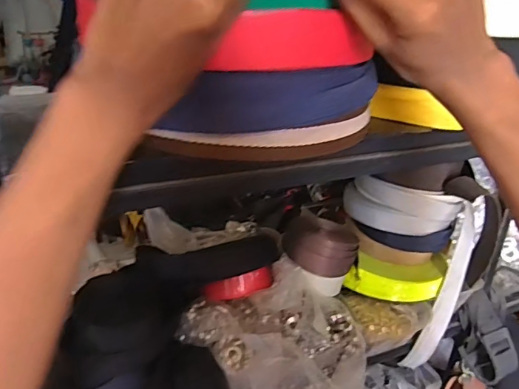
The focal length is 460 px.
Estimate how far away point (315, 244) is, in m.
0.518
